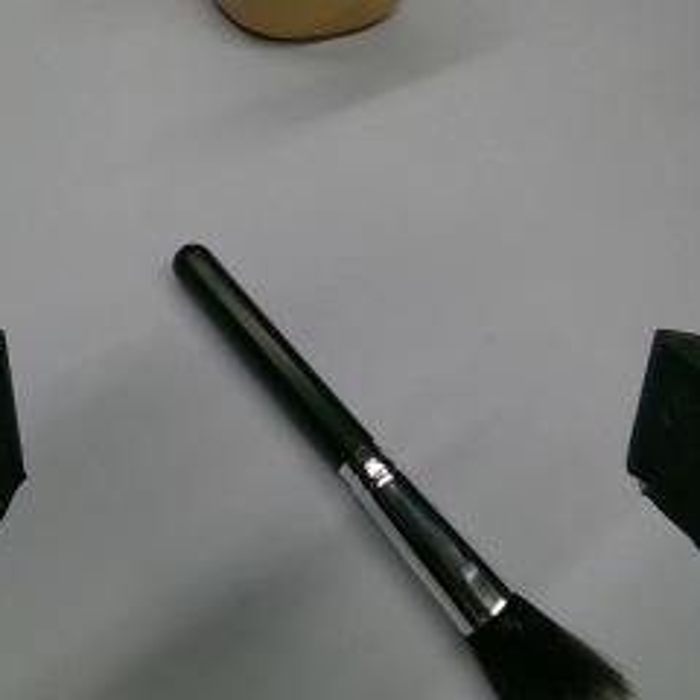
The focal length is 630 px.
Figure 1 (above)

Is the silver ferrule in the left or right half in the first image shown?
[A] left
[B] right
B
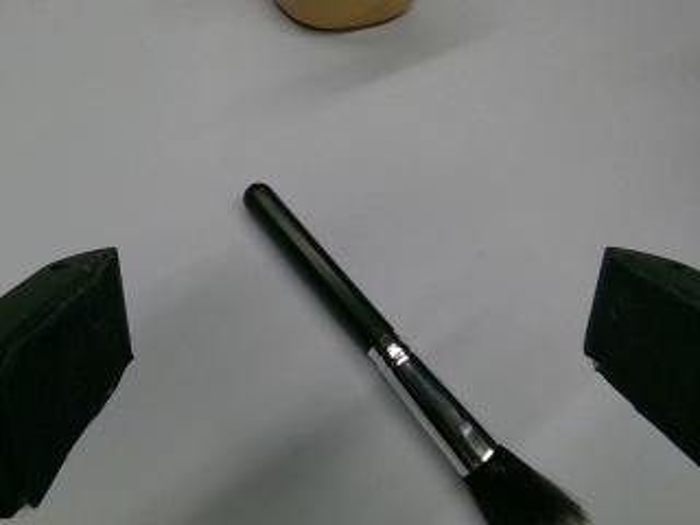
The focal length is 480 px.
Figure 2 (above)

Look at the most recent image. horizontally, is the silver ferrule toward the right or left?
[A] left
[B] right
B
